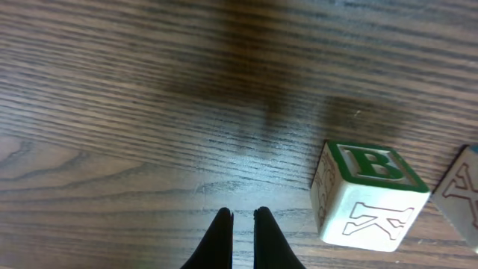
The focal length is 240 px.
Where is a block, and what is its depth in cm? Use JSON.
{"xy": [370, 193], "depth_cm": 8.1}
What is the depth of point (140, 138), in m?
0.116
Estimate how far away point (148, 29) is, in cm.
9.3
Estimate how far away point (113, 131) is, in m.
0.116
